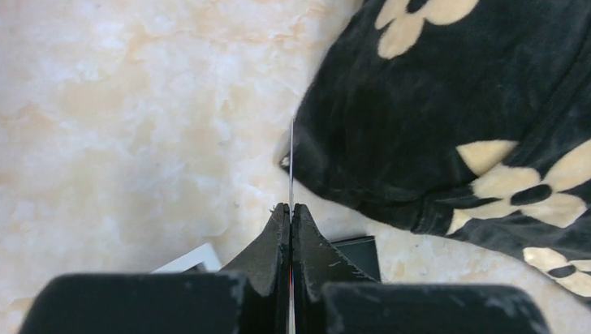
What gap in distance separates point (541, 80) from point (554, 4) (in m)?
0.064

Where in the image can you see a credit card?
(291, 164)

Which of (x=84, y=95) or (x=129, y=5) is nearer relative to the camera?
(x=84, y=95)

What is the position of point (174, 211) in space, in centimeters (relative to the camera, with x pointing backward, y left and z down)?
(-32.3, 11.3, 4.2)

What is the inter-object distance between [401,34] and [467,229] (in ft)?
0.732

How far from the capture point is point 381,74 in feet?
1.074

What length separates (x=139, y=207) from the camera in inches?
12.28

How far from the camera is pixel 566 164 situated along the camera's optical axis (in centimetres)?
30.7

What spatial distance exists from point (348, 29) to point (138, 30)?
0.227m

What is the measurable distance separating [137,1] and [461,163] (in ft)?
1.129

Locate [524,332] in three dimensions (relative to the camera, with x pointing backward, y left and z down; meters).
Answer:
(-0.031, -0.020, 0.015)

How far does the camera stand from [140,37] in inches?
13.25

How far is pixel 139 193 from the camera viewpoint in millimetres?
314

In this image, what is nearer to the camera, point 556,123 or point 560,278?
point 556,123

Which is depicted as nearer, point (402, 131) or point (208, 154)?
point (402, 131)

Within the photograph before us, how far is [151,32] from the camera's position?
341mm

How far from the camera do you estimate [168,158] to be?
0.329 meters

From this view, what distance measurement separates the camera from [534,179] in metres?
0.314
